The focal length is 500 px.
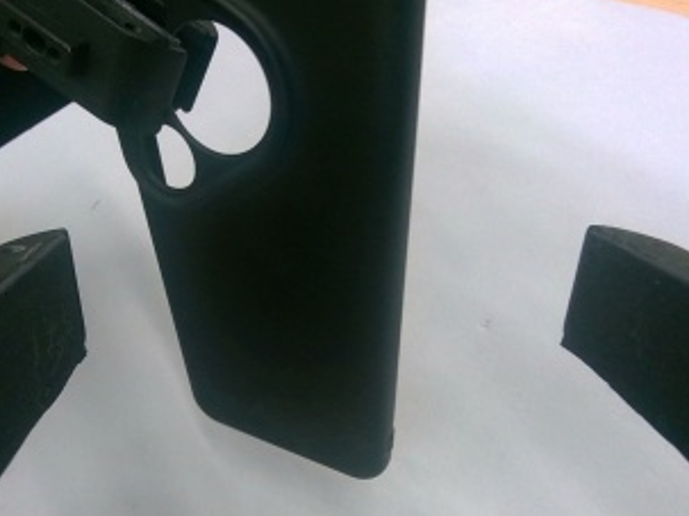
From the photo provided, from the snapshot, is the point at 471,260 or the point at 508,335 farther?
the point at 471,260

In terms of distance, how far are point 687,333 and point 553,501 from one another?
5.90 inches

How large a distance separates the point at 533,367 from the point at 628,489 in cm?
5.4

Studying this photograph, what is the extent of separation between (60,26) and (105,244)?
0.800 ft

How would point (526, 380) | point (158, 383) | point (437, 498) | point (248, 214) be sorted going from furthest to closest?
point (158, 383) > point (526, 380) > point (437, 498) > point (248, 214)

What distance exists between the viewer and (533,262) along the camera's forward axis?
256mm

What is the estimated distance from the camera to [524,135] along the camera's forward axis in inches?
12.09

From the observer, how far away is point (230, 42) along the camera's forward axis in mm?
431

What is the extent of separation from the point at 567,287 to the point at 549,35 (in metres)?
0.205

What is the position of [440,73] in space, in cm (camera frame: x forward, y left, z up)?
(35.5, -6.6, 12.9)

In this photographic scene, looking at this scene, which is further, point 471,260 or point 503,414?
point 471,260

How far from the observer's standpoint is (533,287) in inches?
9.76

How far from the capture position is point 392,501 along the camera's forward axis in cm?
20.3

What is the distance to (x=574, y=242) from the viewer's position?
0.259m

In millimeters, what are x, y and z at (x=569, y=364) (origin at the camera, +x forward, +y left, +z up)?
(224, -96, -46)

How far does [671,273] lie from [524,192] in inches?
8.56

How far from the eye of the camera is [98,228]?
0.328 m

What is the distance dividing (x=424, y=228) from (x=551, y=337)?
85mm

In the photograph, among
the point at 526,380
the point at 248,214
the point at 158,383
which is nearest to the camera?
the point at 248,214

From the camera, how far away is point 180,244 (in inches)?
5.68

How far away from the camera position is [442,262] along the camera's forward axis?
26.5 cm

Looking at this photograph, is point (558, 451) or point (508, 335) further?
point (508, 335)

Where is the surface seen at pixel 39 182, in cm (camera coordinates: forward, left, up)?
(37.2, 24.5, 6.1)
